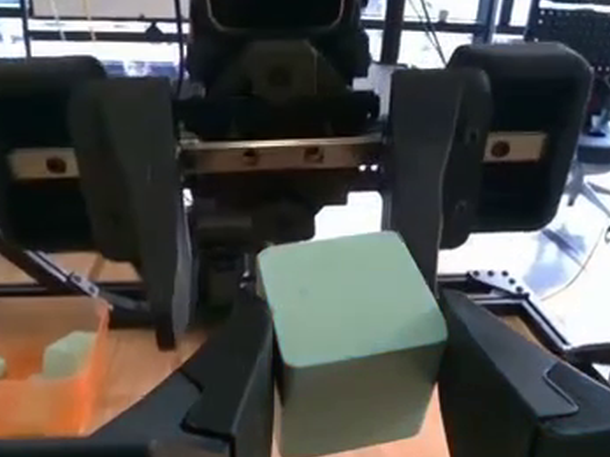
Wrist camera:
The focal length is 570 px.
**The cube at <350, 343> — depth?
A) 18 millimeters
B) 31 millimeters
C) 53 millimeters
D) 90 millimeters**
D

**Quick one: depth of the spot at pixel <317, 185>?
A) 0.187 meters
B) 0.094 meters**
A

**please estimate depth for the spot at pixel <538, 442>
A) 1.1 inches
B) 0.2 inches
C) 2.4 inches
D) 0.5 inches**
C

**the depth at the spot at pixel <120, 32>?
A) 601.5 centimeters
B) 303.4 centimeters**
B

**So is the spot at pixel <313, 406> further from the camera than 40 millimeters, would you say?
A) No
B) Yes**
B

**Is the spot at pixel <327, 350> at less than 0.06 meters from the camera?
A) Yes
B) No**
B

